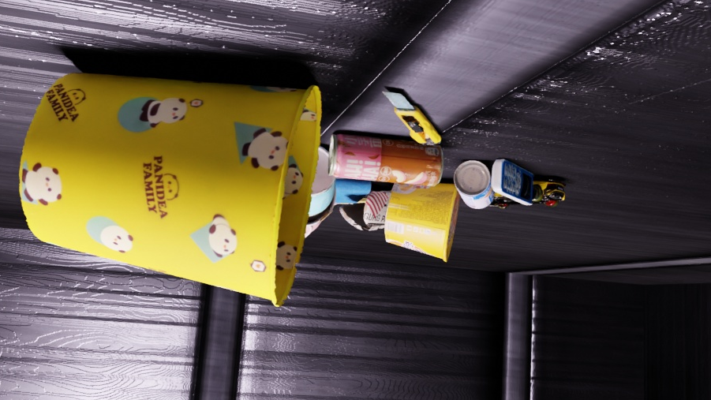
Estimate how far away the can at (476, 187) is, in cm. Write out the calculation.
Opposite edges: (473, 160), (473, 208)
True size across the line of sight ~ 7.5 cm
Size in pixels = 208 - 160 = 48 px
Focal length ~ 720 px
Depth = focal length * true size / size in pixels = 720 * 7.5 / 48 = 112.5 cm
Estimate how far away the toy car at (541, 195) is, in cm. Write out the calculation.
Opposite edges: (494, 197), (565, 194)
True size across the line of sight ~ 11.6 cm
Size in pixels = sqrt((565 - 494)**2 + (197 - 194)**2) = 71 px
Depth = focal length * true size / size in pixels = 720 * 11.6 / 71 = 117.6 cm
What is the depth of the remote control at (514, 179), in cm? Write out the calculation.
Opposite edges: (495, 160), (531, 204)
True size across the line of sight ~ 8.5 cm
Size in pixels = sqrt((531 - 495)**2 + (204 - 160)**2) = 57 px
Depth = focal length * true size / size in pixels = 720 * 8.5 / 57 = 107.4 cm
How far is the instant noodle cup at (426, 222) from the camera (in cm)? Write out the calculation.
Opposite edges: (443, 183), (443, 261)
True size across the line of sight ~ 13.3 cm
Size in pixels = 261 - 183 = 78 px
Depth = focal length * true size / size in pixels = 720 * 13.3 / 78 = 122.8 cm
